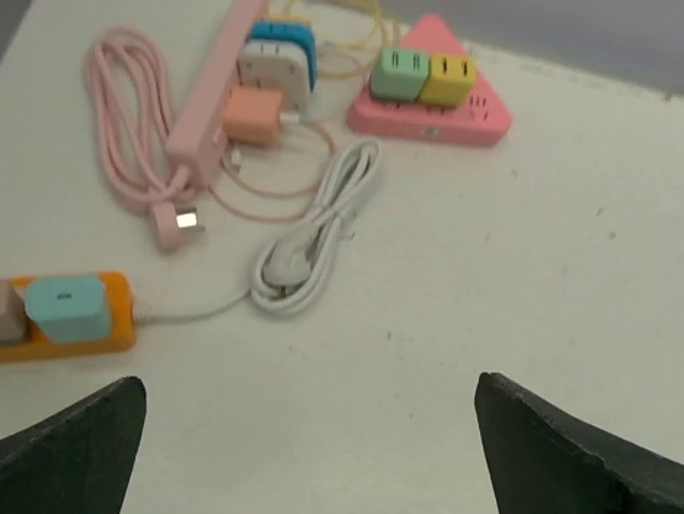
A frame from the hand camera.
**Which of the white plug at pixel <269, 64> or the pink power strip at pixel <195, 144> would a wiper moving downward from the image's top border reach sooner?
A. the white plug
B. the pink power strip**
A

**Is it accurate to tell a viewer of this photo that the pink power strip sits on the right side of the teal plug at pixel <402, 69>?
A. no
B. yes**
A

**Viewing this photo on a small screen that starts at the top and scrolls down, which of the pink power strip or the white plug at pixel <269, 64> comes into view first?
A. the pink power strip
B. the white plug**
B

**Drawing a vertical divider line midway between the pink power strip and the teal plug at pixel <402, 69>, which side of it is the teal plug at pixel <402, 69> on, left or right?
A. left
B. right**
B

